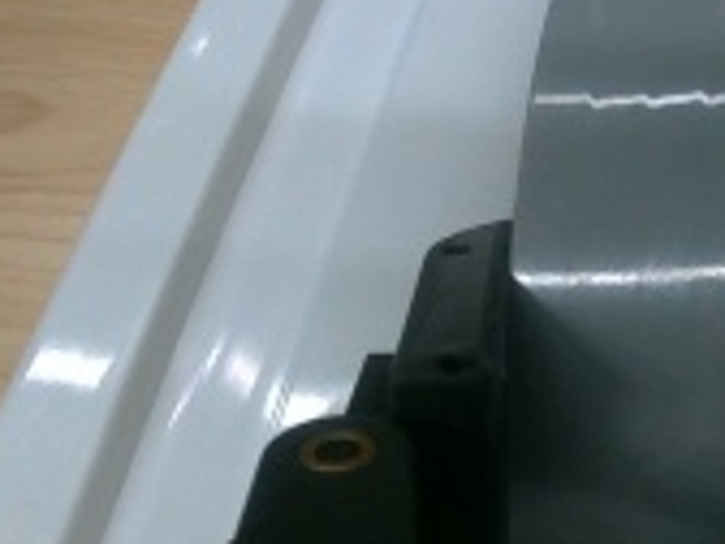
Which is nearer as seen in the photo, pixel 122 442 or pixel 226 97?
pixel 122 442

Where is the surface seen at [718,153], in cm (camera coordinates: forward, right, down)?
(8.4, 3.3, -1.1)

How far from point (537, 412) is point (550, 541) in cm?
1.2

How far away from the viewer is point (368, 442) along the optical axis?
7.2cm

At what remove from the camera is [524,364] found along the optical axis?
0.087 meters

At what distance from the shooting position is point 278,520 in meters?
0.065

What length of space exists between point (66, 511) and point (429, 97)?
0.272ft

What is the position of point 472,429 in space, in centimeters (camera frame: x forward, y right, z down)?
(7.3, 0.9, 1.2)

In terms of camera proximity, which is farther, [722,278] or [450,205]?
[450,205]

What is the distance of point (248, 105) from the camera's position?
6.48 inches

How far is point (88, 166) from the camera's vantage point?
167mm

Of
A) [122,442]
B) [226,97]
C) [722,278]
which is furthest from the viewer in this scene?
[226,97]

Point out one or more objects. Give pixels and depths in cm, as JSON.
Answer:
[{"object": "grey strap handle", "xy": [666, 49], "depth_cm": 8.8}]

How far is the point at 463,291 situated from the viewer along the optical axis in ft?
0.283

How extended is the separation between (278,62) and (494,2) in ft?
0.128

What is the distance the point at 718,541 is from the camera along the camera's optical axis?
82 mm

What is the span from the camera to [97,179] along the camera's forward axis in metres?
0.166

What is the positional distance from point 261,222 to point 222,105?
0.99 inches
